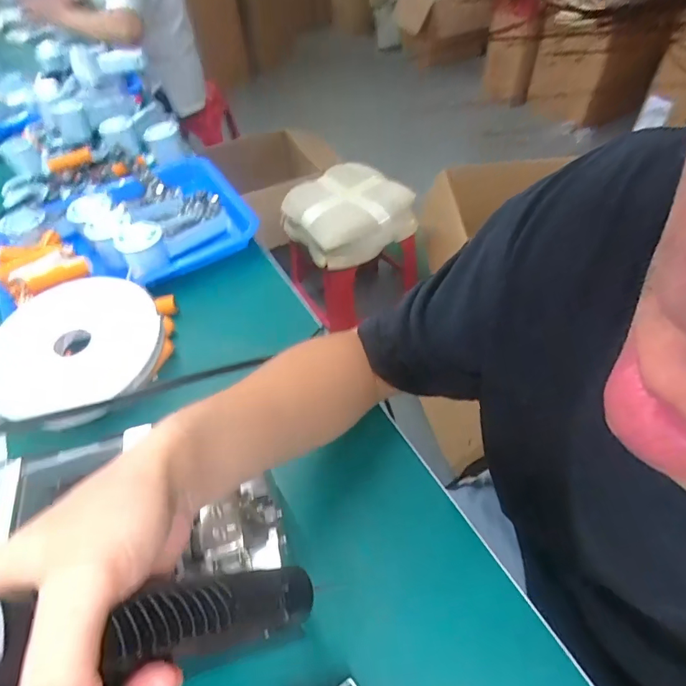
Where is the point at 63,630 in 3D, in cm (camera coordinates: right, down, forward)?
(-9.1, 9.4, 14.5)

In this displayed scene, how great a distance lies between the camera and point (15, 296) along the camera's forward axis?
20.45 inches

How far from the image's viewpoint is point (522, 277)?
287 mm

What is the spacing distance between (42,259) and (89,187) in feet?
0.76

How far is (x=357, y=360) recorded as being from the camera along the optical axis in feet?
1.27

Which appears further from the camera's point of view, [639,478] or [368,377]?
[368,377]

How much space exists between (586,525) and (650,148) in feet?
0.86

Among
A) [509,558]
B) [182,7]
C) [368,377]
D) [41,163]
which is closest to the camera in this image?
[368,377]

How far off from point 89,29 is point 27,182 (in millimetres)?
595

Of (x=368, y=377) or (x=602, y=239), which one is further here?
(x=368, y=377)

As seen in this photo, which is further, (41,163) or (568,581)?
(41,163)

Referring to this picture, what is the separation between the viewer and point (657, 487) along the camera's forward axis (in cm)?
26.0

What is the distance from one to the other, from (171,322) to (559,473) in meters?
0.43

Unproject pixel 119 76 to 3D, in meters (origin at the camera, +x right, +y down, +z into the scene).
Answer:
(-0.434, -0.519, 0.868)

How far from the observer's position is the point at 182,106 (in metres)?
1.71

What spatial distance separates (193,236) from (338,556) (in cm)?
44.0

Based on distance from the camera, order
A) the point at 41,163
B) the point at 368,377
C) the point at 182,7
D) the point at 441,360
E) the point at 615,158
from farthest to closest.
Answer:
the point at 182,7, the point at 41,163, the point at 368,377, the point at 441,360, the point at 615,158

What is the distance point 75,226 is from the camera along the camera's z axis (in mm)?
601

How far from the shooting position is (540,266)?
0.28 metres

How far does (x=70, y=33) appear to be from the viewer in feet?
3.62

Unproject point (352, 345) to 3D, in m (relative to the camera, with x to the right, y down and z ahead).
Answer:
(0.008, 0.002, 0.388)

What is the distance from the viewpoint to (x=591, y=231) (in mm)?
270

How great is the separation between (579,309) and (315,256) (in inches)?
35.70
